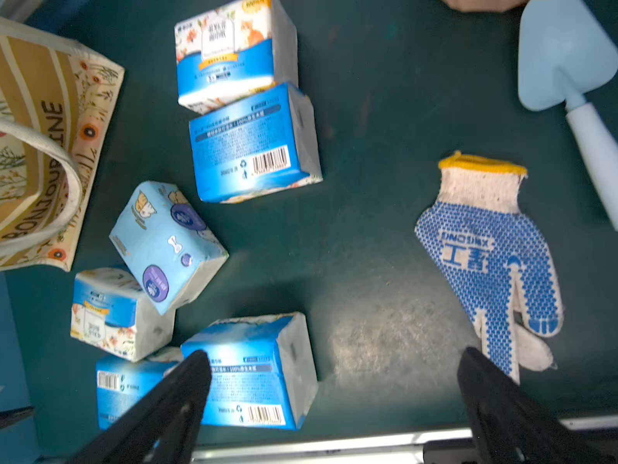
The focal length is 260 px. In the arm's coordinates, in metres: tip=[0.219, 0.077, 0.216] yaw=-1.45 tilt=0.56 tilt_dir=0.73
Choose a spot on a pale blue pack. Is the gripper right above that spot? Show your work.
Pale blue pack: at (166, 244)
Spot straight below the gripper: (392, 268)
Error right in the image ≈ -0.274 m
Error up in the image ≈ 0.018 m
Image right, in the arm's axes = (cos(yaw), sin(yaw)) = (cos(-1.45), sin(-1.45)) = (0.121, -0.993)
Image up, in the arm's axes = (-sin(yaw), cos(yaw)) = (0.993, 0.121)
Move = error right × image right + error up × image up = -0.274 × (0.121, -0.993) + 0.018 × (0.993, 0.121) = (-0.015, 0.274) m
Goal = tip + move = (0.219, 0.077) + (-0.015, 0.274) = (0.204, 0.351) m
Length of the move = √((-0.015)² + 0.274²) = 0.274 m
Lined up (within 0.02 m)? 0.274 ≥ 0.02, so no
